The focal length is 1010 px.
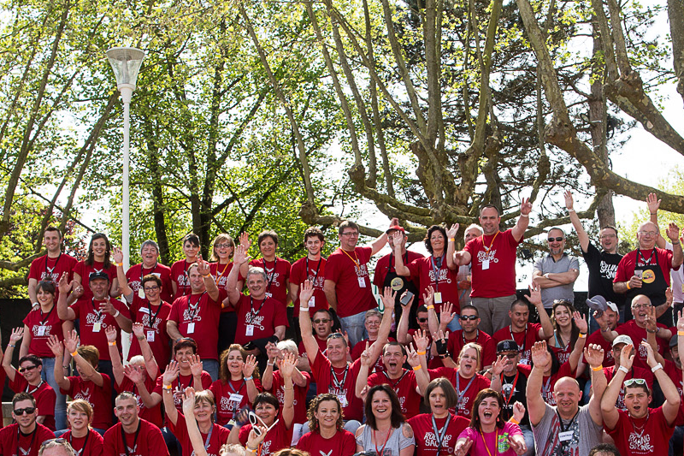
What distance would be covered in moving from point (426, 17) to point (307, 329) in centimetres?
706

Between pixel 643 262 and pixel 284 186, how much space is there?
19924mm

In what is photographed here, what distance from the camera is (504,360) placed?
7811 millimetres

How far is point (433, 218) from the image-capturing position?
14.2m

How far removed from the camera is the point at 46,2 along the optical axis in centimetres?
1638

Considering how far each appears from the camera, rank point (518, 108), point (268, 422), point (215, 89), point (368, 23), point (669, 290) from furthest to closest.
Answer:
point (215, 89), point (518, 108), point (368, 23), point (669, 290), point (268, 422)

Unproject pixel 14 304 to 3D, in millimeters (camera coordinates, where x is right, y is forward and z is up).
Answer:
(-5077, 16653, -1246)

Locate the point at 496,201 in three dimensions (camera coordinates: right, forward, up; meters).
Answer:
(2.42, 15.80, 0.41)

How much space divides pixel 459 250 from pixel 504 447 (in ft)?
11.2

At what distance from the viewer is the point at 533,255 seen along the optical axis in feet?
68.1

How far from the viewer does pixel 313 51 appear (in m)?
22.2

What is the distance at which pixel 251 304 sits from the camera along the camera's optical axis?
32.3 feet

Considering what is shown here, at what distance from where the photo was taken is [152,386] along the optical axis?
8821 mm

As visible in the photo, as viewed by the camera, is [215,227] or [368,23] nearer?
[368,23]

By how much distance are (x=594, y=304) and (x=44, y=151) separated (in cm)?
1722

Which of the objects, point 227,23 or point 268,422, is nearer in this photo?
point 268,422

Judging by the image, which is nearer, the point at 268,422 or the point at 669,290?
the point at 268,422

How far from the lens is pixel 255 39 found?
1471cm

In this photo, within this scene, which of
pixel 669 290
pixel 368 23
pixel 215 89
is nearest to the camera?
pixel 669 290

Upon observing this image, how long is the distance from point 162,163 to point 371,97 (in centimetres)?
1271

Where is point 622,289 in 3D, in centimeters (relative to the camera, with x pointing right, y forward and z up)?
(259, 911, -56)

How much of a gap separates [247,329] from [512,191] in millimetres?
14205

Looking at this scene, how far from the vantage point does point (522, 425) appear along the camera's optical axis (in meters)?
7.23
